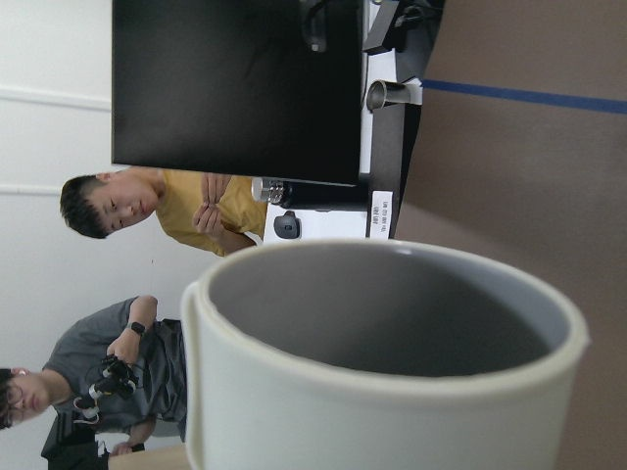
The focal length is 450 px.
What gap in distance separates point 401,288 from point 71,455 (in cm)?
133.7

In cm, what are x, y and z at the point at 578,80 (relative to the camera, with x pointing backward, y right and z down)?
(-39.0, 22.8, -13.2)

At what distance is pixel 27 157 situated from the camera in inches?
79.56

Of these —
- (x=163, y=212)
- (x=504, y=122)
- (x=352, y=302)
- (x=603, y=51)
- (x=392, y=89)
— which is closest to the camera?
(x=352, y=302)

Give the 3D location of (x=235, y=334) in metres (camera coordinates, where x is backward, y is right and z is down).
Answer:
(-0.087, -0.015, 0.019)

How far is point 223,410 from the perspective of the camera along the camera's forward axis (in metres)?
0.088

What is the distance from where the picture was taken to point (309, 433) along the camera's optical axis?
0.079 metres

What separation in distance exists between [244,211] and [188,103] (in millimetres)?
935

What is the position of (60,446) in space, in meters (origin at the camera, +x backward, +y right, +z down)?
(-1.153, -0.650, 0.547)

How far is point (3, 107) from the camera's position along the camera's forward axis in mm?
1931

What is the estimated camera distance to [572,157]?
395 millimetres

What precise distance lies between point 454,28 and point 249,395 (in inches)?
21.12

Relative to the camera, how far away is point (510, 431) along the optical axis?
0.334 feet

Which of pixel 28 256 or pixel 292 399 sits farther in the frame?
pixel 28 256

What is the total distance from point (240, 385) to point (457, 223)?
1.531ft

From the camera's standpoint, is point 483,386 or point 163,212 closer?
point 483,386

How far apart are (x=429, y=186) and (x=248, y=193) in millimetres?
934

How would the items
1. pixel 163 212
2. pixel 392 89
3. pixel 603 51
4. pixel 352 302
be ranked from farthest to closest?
pixel 163 212 → pixel 392 89 → pixel 603 51 → pixel 352 302

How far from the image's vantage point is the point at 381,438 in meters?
0.078

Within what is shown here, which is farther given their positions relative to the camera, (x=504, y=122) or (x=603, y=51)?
(x=504, y=122)

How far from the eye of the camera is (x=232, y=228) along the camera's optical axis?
4.858 feet

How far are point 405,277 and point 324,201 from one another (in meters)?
0.608

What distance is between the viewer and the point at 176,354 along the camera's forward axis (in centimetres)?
170.1
